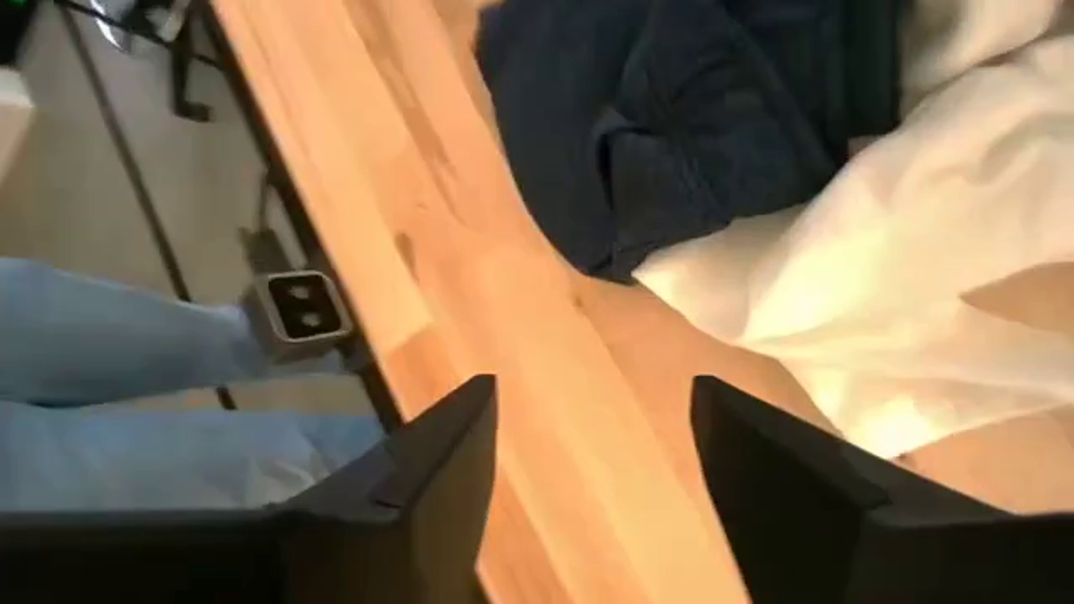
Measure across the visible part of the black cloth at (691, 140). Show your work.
Physical size ~ 14.8 cm
Opposite edges: (504, 140), (846, 140)
Size in pixels = 846 - 504 = 342 px
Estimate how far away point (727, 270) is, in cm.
22.2
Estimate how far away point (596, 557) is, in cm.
28.3
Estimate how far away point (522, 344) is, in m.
0.291
